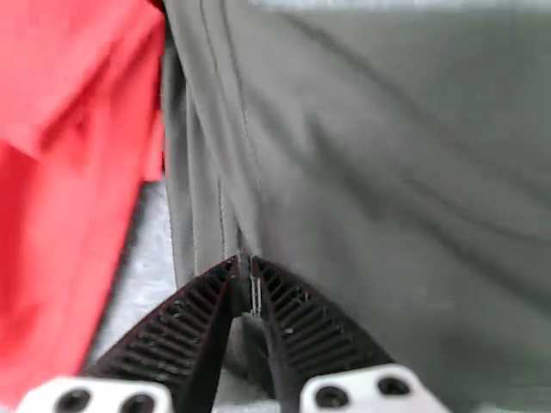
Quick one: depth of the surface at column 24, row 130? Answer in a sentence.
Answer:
In camera coordinates, the surface at column 24, row 130 has a depth of 11.1 cm.
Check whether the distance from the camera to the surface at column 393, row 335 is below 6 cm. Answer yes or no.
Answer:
no
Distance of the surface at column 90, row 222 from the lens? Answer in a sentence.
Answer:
Looking through the camera, the surface at column 90, row 222 is about 13.5 cm away.
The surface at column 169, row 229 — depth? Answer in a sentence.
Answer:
The distance between the lens and the surface at column 169, row 229 is 14.6 cm.
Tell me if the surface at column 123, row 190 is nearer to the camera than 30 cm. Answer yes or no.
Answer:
yes
